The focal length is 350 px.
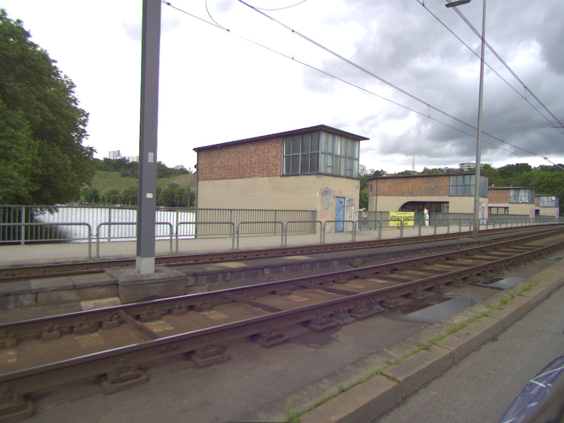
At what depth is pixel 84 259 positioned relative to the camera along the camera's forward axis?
862 centimetres

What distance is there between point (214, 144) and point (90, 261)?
17.0 metres

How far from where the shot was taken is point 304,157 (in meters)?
19.5

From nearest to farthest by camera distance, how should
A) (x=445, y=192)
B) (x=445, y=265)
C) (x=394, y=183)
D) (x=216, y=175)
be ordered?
(x=445, y=265)
(x=216, y=175)
(x=445, y=192)
(x=394, y=183)

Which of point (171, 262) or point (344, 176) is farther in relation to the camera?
point (344, 176)

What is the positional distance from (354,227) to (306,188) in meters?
3.99

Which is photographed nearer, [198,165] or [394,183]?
[198,165]

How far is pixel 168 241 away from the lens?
12422 mm

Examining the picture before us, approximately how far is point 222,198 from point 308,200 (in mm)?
7740

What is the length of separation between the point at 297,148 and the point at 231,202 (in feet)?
21.3

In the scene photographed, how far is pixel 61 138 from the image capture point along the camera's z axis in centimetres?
4300

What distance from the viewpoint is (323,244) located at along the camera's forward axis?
47.3 feet

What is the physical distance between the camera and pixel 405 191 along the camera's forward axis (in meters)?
43.8

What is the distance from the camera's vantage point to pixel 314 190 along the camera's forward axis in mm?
18796

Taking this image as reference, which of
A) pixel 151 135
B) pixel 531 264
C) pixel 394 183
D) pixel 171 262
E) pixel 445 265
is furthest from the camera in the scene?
pixel 394 183

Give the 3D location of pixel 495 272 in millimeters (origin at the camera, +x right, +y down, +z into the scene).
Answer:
(4603, 1272, 7897)

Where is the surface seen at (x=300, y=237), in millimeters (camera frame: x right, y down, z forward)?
(834, 1123, 16069)

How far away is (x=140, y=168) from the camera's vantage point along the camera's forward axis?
554cm

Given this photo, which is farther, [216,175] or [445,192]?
[445,192]

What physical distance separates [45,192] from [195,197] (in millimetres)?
34877

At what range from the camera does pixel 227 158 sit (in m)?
24.1

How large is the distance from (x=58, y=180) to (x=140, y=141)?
45101mm

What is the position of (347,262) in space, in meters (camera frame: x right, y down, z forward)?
(1.54, 1.18, 8.46)
